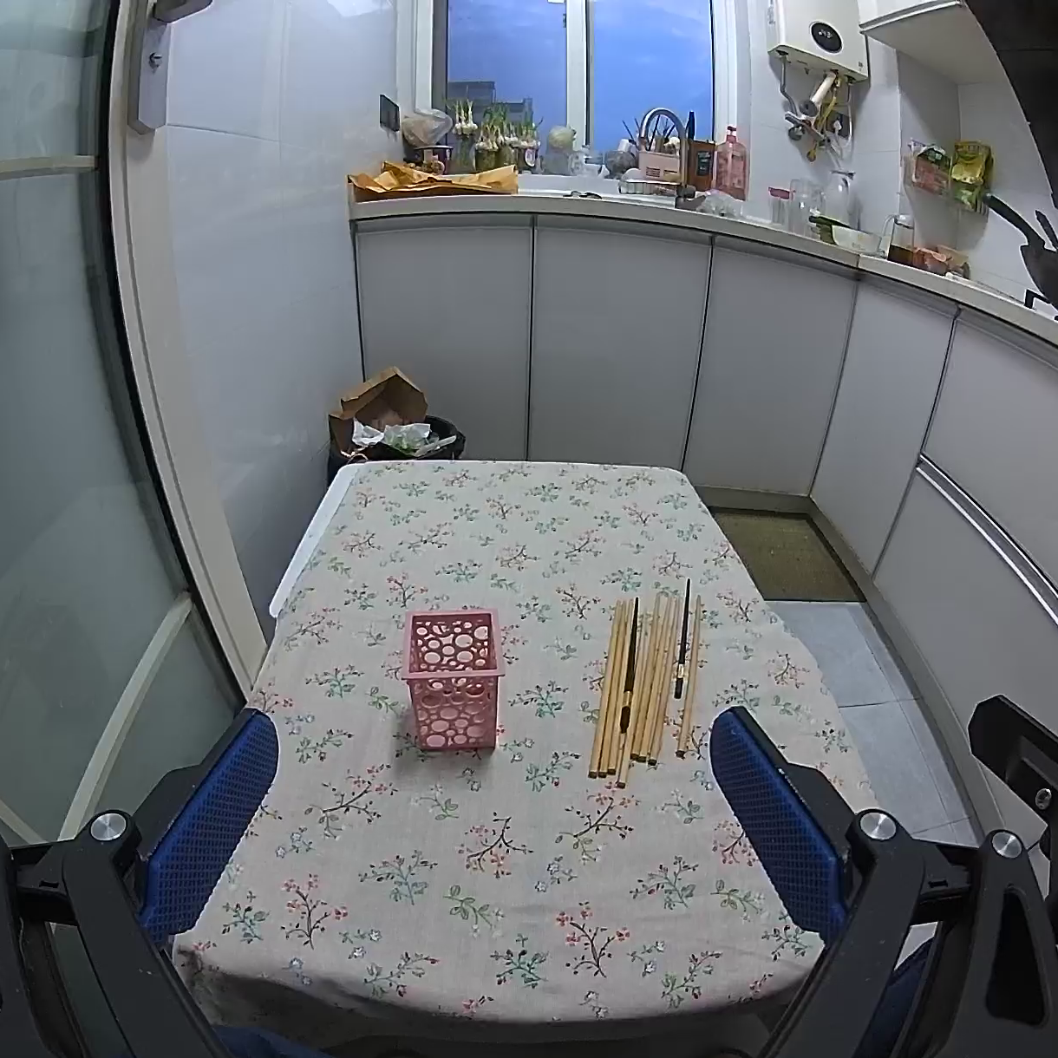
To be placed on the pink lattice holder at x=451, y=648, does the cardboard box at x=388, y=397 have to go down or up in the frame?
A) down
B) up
A) down
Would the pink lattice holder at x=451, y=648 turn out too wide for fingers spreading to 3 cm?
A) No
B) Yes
B) Yes
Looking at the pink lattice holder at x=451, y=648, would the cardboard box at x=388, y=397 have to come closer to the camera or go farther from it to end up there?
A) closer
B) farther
A) closer
